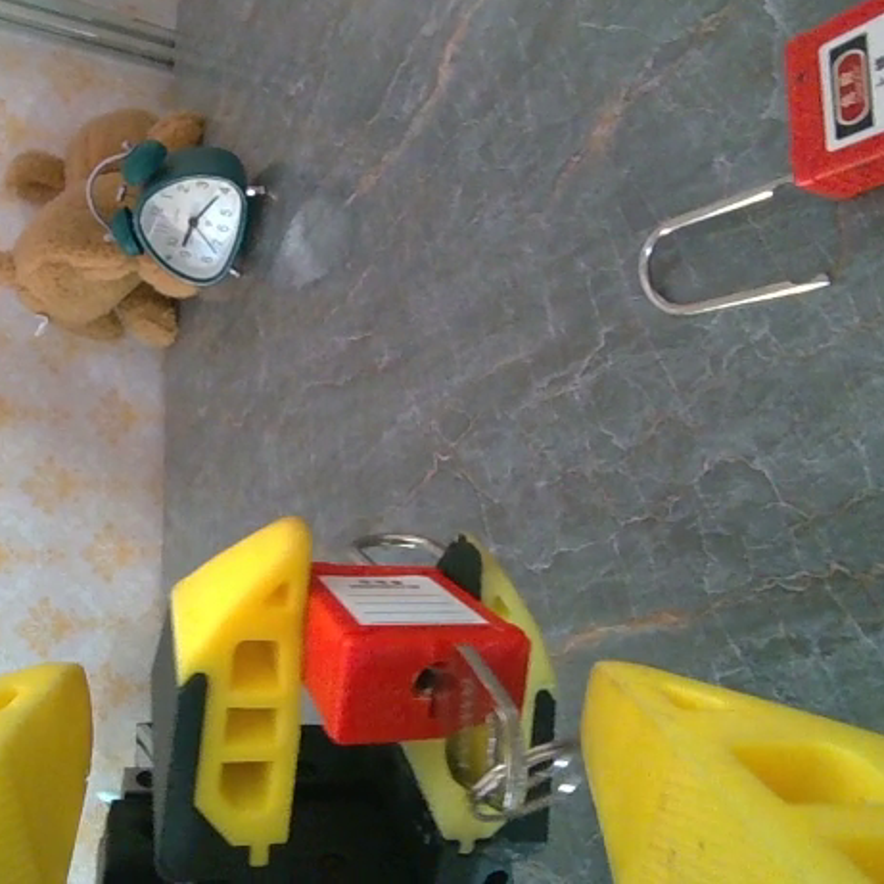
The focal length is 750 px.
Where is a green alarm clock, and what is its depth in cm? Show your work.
Location: (188, 217)
Edges: (153, 255), (187, 149)
Size in pixels = √((187 − 153)² + (255 − 149)²) = 111 px
True size ≈ 7.6 cm
Distance = focal length × true size / size in pixels = 750 × 7.6 / 111 = 51.4 cm
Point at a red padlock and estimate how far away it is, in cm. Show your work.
Location: (386, 674)
Edges: (306, 652), (528, 659)
Size in pixels = √((528 − 306)² + (659 − 652)²) = 222 px
True size ≈ 4.3 cm
Distance = focal length × true size / size in pixels = 750 × 4.3 / 222 = 14.5 cm
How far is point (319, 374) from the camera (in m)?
0.45
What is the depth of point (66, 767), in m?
0.09
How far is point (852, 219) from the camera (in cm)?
19.0
